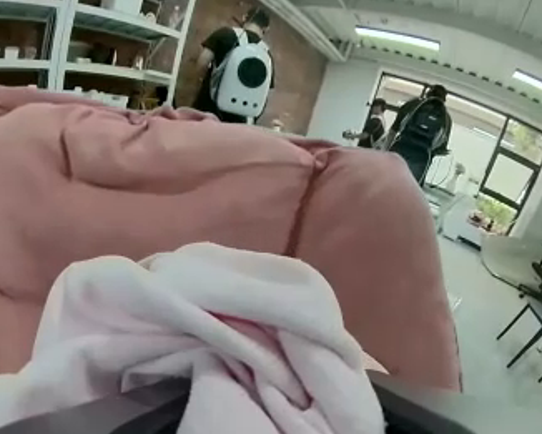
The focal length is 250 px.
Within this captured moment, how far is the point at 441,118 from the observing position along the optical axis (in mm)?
1764

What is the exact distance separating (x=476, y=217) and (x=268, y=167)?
580.0 cm

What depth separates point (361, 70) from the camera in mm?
4885

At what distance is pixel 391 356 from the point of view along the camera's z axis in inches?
7.70

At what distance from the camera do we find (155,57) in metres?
2.445

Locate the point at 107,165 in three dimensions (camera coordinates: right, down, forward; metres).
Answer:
(-0.157, -0.052, 0.222)

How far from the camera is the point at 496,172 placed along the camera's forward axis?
13.297 ft

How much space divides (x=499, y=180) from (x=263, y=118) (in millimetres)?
4803

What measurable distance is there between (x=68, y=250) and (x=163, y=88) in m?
2.690

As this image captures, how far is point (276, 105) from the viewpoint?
4.539 m

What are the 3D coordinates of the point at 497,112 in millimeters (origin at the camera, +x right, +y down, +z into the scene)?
(4328, -2176, 3761)

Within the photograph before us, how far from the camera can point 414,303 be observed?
8.28 inches

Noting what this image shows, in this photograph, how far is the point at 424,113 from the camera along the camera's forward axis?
71.21 inches

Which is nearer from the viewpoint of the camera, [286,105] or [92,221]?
[92,221]

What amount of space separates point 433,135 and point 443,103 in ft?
0.982

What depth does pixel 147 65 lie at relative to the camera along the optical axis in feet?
7.948

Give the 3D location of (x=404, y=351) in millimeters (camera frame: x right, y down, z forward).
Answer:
(123, 122, 194)

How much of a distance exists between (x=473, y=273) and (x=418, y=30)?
12.544 ft

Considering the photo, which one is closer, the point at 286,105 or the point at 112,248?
the point at 112,248

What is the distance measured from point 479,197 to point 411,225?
18.877ft

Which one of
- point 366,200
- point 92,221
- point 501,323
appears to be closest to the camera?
point 92,221

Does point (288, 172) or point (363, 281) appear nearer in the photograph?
point (363, 281)

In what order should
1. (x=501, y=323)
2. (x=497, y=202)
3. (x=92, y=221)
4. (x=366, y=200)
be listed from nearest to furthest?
(x=92, y=221) → (x=366, y=200) → (x=501, y=323) → (x=497, y=202)
